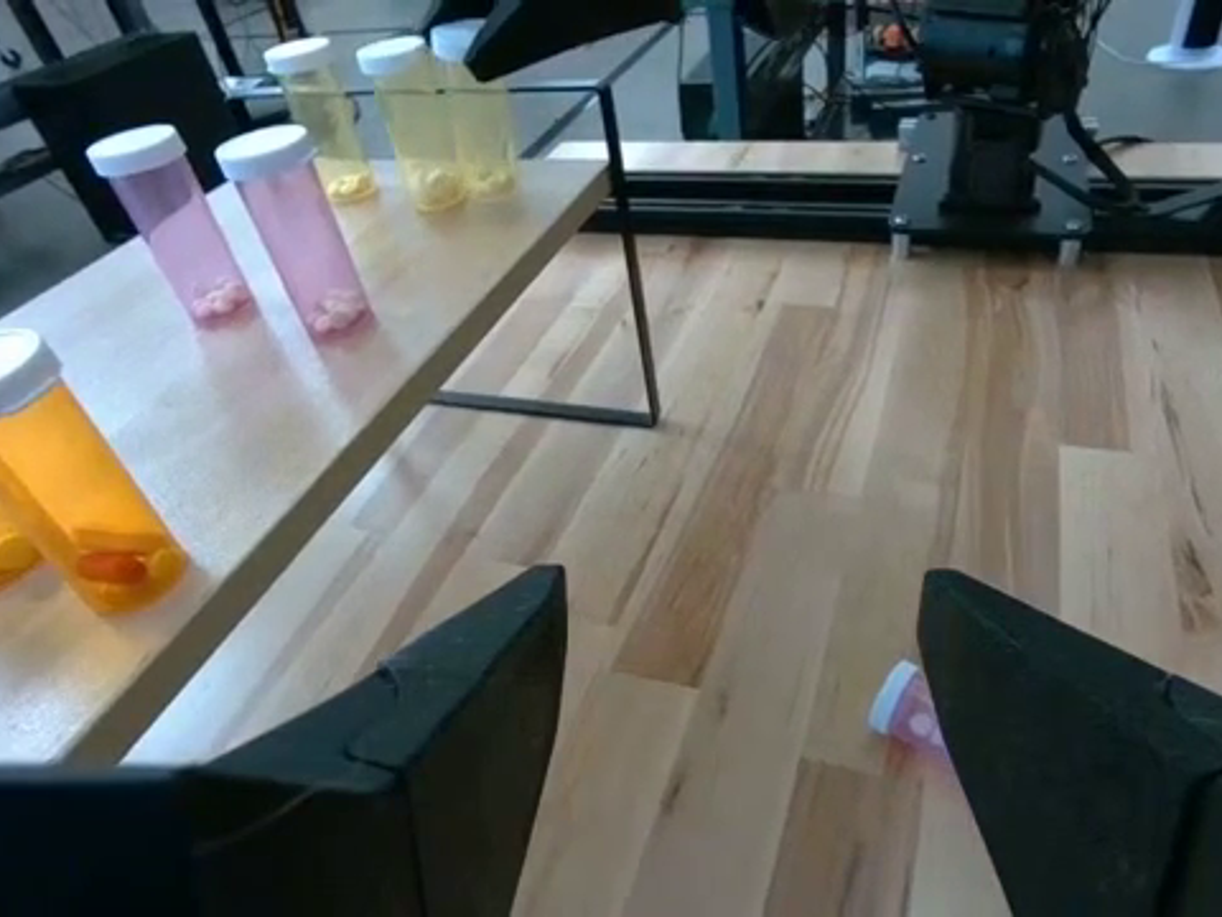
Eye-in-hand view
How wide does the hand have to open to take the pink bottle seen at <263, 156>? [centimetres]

2.1 cm

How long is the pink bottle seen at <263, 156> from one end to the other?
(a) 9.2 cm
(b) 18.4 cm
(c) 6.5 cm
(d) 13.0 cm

c

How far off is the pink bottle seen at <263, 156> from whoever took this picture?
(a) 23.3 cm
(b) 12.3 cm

a

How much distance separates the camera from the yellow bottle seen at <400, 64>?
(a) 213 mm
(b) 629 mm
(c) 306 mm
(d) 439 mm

c

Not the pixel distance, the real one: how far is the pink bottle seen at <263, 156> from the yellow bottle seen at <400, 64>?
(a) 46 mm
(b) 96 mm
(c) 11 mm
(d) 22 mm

b

